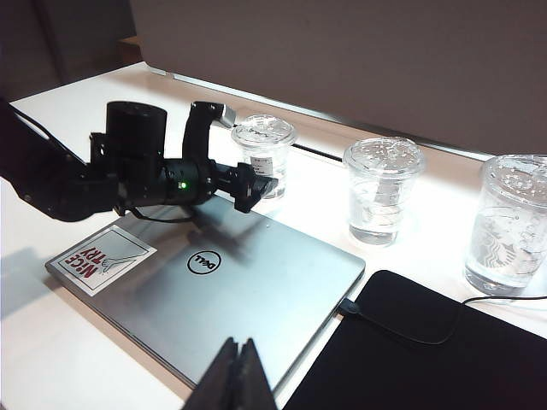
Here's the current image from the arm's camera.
Please estimate how far the point at 59,150 lies from the cup @ 264,146. Measure in inches. Reply in plain English.
Approximately 9.9 in.
Does the camera see the point at 194,23 from a shorter distance than the cup @ 264,146? (yes/no)
No.
Depth to the point at 316,245, please. Measure in inches. Reply in plain English.
19.2 in or so.
Let me know the depth of the point at 497,224. Measure in inches. Reply in plain English.
It's roughly 15.2 in from the lens.
What's nearer the camera in this picture, the point at 59,150 or the point at 328,151? Reply in plain English.
It looks like the point at 59,150 is nearer.
Less than 40 in from the camera: is that where the point at 407,180 is? (yes/no)
Yes.
what's the real distance the point at 497,224 to the point at 194,23
Measure in inches. Reply in plain English.
Straight line: 31.9 in.
